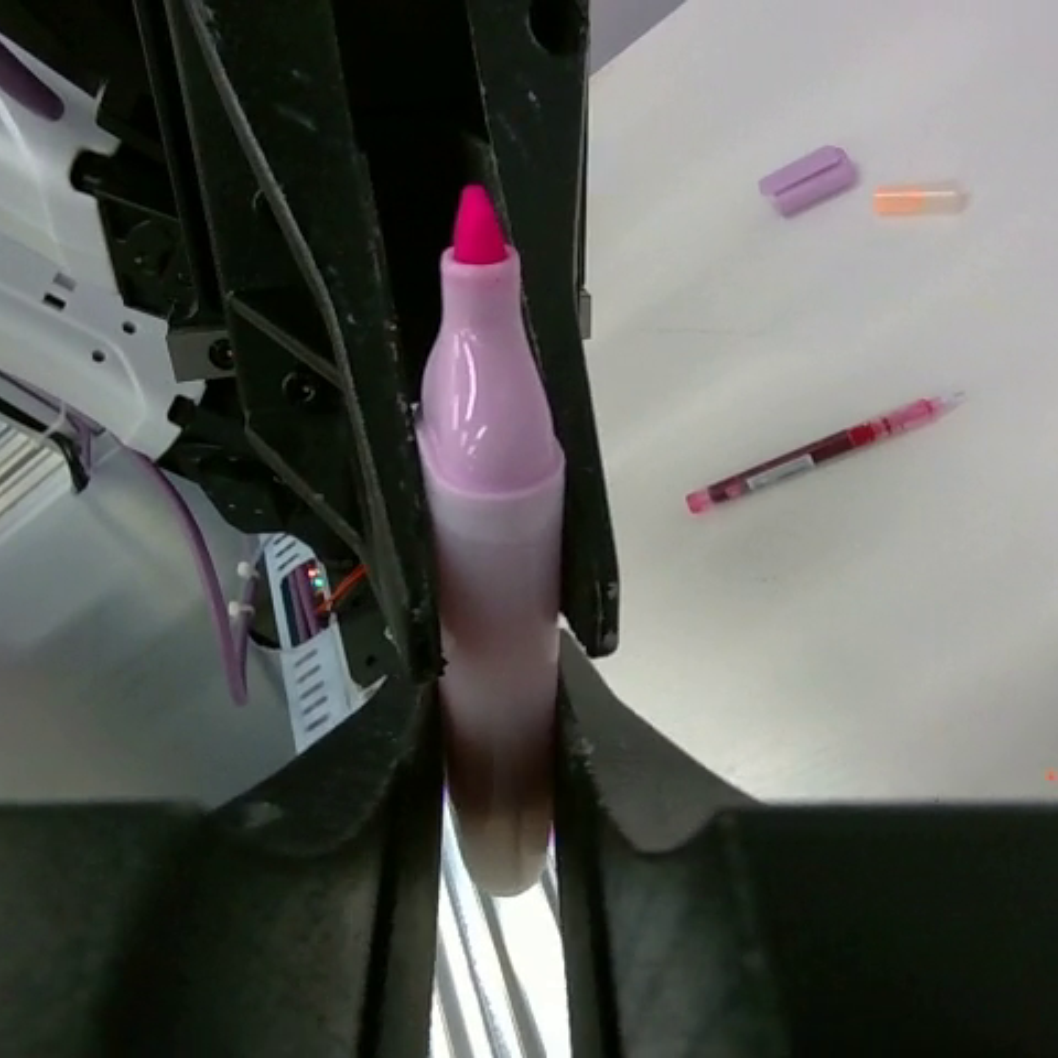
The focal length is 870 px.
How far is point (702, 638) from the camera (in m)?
0.374
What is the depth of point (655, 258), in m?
0.496
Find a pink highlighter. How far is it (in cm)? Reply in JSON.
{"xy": [494, 461], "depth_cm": 8.6}
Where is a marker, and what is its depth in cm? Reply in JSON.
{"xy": [931, 408], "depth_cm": 36.4}
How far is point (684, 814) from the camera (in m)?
0.074
